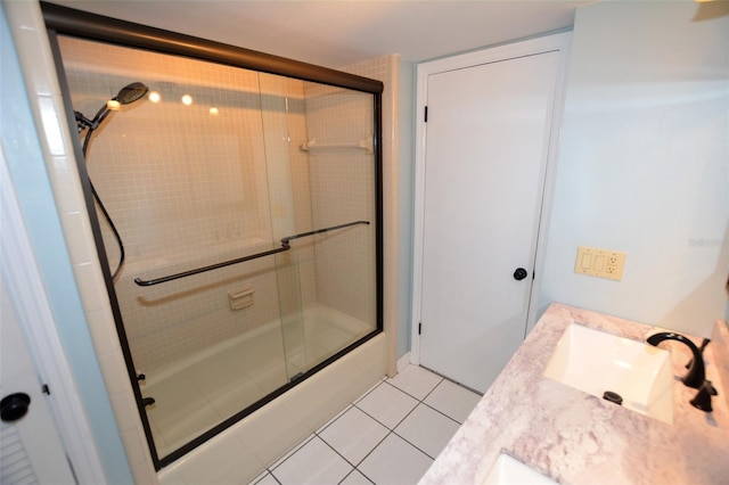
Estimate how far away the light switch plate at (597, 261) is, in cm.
137.5
